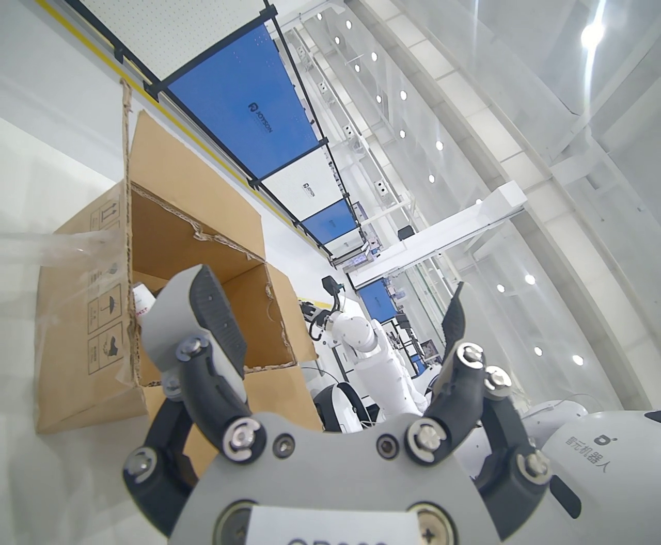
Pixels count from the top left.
Q1. Guess how far the spot at pixel 567,456 is from the lens. Round it.
A1. 0.3 m

Q2. Of the spot at pixel 137,48 and the spot at pixel 400,382, which sits deeper in the scene?
A2. The spot at pixel 137,48

Q3. What distance is the spot at pixel 392,50 from the camera at? Round it.
A3. 5.3 m

Q4. Could you estimate how far the spot at pixel 590,91 is from the camera? Round it.
A4. 3.0 m

Q5. How far is the spot at pixel 223,240 from where the picture was taken? Round it.
A5. 0.4 m

